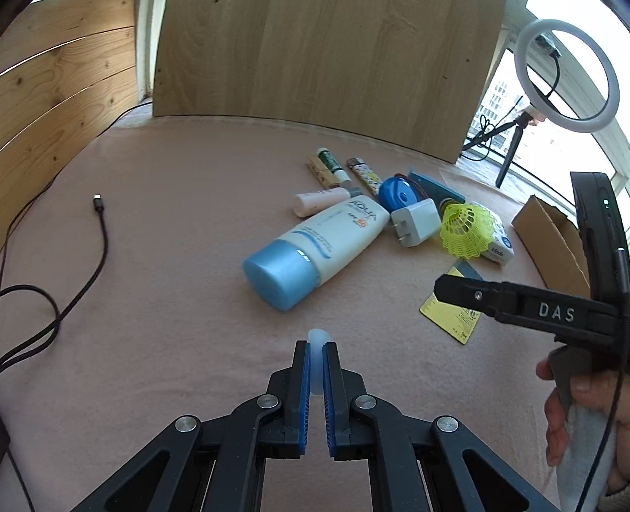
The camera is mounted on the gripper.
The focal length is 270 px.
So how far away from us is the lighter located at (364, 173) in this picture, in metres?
0.294 metres
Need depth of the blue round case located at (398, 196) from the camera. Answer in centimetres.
25.2 centimetres
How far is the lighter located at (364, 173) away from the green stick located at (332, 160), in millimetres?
40 millimetres
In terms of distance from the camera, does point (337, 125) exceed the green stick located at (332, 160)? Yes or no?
yes
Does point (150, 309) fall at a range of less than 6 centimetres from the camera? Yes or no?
no
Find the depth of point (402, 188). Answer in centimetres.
25.5 centimetres
